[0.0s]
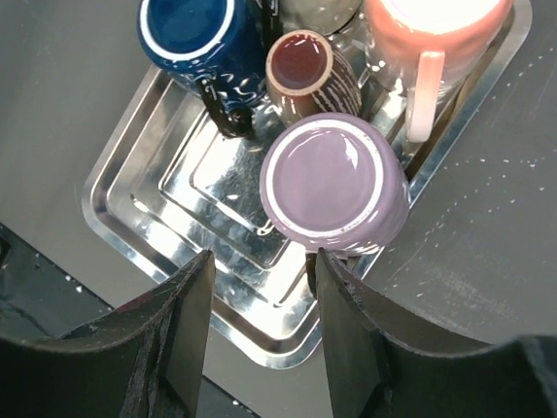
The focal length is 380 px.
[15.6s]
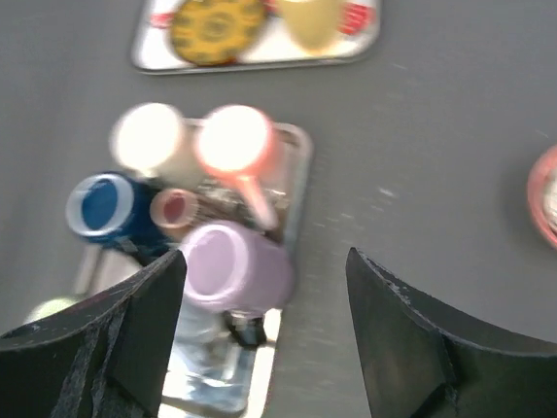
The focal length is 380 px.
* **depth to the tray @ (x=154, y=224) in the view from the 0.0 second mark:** 35.0 centimetres.
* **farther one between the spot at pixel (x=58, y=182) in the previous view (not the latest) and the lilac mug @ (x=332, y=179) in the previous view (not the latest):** The spot at pixel (x=58, y=182) in the previous view (not the latest).
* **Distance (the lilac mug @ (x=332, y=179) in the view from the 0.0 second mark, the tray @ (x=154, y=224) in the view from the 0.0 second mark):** 19.6 centimetres.
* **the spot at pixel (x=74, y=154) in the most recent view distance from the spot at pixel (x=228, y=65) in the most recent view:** 25.8 centimetres.
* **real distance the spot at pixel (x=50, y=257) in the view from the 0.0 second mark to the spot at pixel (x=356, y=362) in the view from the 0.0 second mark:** 38.7 centimetres.
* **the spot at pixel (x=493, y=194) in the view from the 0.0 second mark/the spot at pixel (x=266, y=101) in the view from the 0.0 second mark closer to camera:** The spot at pixel (x=493, y=194) in the view from the 0.0 second mark.
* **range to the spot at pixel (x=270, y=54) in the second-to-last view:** 23.6 centimetres.
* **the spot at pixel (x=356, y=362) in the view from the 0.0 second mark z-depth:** 8.4 centimetres.
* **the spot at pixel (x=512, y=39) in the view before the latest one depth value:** 27.1 centimetres.
